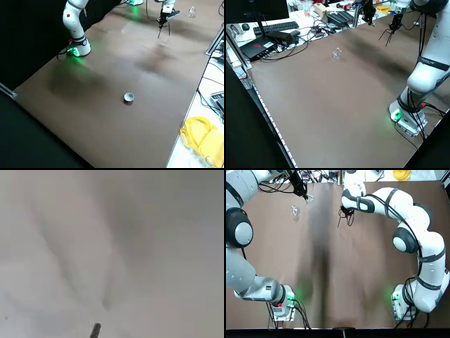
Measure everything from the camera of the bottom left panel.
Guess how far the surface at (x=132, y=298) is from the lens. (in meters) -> Roughly 0.273 meters.
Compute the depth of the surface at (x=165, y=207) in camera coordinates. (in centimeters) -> 26.8 centimeters.
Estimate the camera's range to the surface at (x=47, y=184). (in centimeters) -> The depth is 26.0 centimeters.
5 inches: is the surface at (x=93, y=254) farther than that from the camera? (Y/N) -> Y.
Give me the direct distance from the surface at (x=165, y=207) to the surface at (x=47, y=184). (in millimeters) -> ~97 millimeters
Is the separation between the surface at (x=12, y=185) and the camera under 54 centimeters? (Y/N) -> Y.
